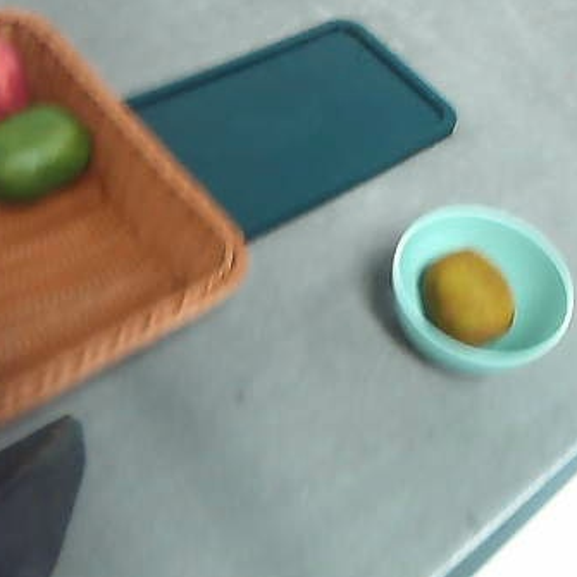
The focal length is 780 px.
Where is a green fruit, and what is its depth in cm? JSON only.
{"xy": [37, 150], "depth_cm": 50.0}
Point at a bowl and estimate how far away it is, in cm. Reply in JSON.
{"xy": [538, 271], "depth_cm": 53.9}
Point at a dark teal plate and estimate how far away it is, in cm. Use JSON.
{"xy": [281, 128], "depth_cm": 62.7}
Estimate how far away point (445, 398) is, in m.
0.511
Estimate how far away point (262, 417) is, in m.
0.480
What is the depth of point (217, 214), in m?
0.485
